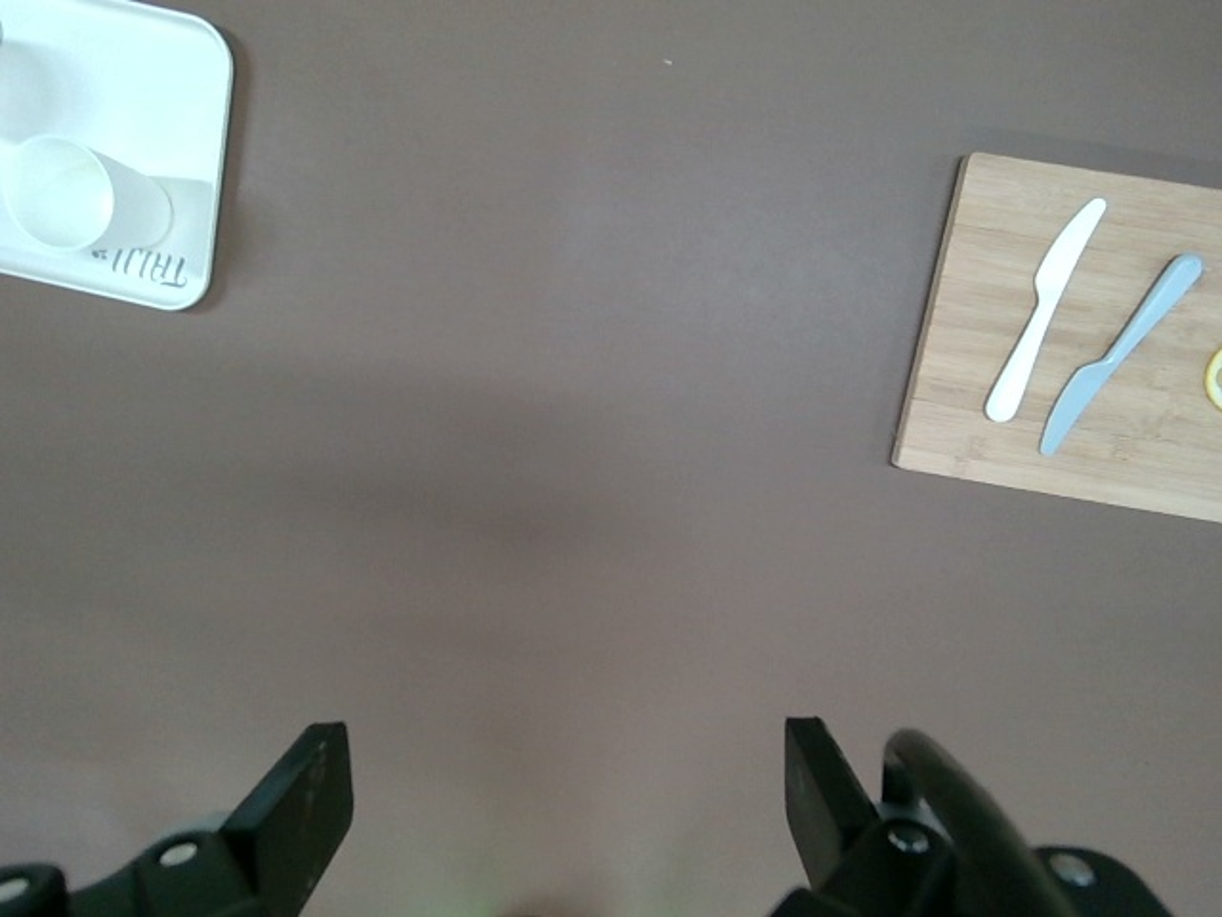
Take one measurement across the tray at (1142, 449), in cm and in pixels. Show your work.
Real size ≈ 23.9 cm
Edge pixels: (1056, 494), (1110, 174)
Size in the image = √((1110 − 1056)² + (494 − 174)²) = 325 px
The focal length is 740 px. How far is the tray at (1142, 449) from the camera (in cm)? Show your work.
Distance = focal length × real size / size in the image = 740 × 23.9 / 325 = 54.4 cm
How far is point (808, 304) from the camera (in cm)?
57.4
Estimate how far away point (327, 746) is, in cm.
13.8
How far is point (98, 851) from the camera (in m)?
0.699
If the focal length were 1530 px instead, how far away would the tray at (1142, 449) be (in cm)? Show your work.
Distance = focal length × real size / size in the image = 1530 × 23.9 / 325 = 112.5 cm
